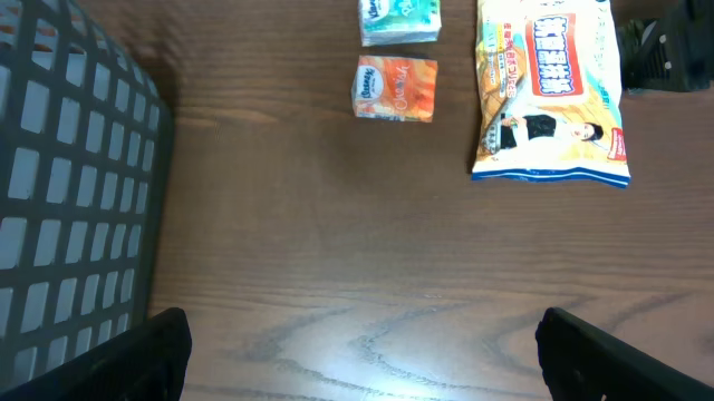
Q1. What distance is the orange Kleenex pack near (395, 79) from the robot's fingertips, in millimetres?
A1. 273

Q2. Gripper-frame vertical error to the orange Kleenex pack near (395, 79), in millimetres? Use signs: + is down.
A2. -27

